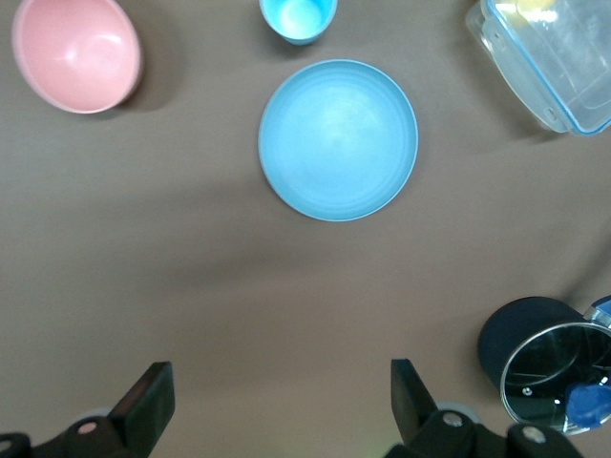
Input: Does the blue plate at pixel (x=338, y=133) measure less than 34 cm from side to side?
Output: yes
